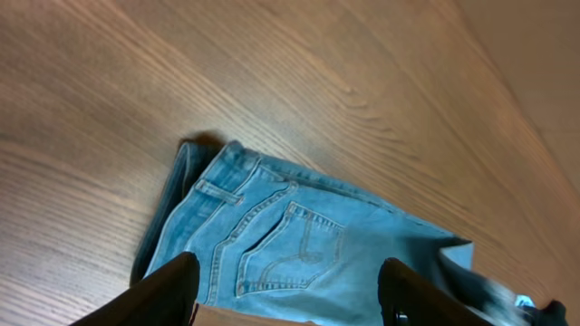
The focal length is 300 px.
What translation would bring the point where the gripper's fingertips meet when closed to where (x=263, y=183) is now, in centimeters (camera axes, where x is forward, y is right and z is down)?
(28.0, -3.4, -0.9)

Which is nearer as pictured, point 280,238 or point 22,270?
point 22,270

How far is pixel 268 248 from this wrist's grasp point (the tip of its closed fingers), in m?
0.319

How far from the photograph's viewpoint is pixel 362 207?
17.94 inches

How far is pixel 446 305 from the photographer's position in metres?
0.063

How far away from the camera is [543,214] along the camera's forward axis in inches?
28.13

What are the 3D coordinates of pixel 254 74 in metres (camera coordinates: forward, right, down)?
(0.372, -0.046, -0.113)

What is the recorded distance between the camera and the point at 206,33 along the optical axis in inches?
13.46

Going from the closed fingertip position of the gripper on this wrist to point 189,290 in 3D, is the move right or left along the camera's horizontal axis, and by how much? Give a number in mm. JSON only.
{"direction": "left", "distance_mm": 31}

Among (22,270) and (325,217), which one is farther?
(325,217)

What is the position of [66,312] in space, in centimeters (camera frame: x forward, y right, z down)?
(31.9, -24.5, 16.3)

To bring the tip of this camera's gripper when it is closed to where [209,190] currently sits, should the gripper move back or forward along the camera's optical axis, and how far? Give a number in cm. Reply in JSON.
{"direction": "forward", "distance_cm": 25.0}

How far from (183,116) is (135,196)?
107 millimetres

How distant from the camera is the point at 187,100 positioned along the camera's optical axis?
1.124 ft

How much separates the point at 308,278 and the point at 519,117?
1.859ft

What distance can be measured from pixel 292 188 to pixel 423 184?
0.267 meters

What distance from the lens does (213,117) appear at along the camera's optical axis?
0.357 metres

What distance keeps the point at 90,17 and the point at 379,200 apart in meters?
0.442

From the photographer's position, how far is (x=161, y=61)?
1.070 ft

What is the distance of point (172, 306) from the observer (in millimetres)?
80

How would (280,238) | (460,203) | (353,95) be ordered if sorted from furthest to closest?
(460,203) → (353,95) → (280,238)

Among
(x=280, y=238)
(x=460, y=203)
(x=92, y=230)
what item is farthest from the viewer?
(x=460, y=203)

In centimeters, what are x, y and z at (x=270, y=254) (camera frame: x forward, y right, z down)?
(40.5, -2.8, 12.5)

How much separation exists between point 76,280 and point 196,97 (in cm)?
24.1

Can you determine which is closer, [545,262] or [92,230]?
[92,230]

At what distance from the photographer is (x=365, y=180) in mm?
468

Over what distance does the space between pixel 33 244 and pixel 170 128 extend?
7.13 inches
